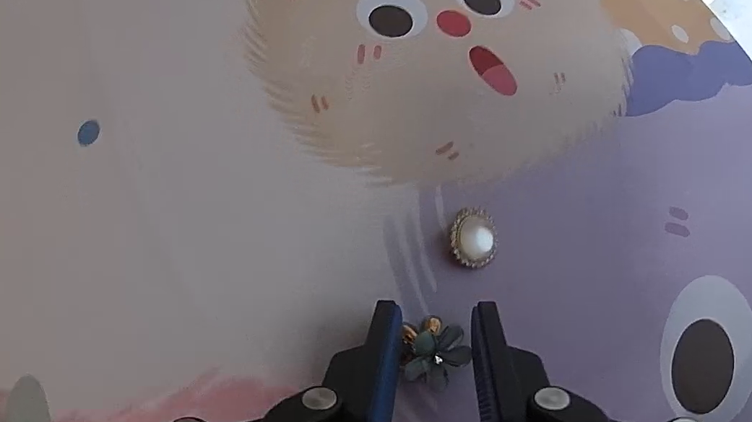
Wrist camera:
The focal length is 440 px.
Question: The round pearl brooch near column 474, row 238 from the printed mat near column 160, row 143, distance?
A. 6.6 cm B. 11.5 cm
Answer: B.

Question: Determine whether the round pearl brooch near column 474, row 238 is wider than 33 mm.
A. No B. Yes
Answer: A.

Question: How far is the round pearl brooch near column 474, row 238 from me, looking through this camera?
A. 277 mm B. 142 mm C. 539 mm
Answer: B.

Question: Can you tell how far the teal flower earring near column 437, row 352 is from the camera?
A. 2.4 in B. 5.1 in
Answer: B.

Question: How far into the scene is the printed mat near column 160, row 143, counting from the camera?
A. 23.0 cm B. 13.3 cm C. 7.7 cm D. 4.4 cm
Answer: B.

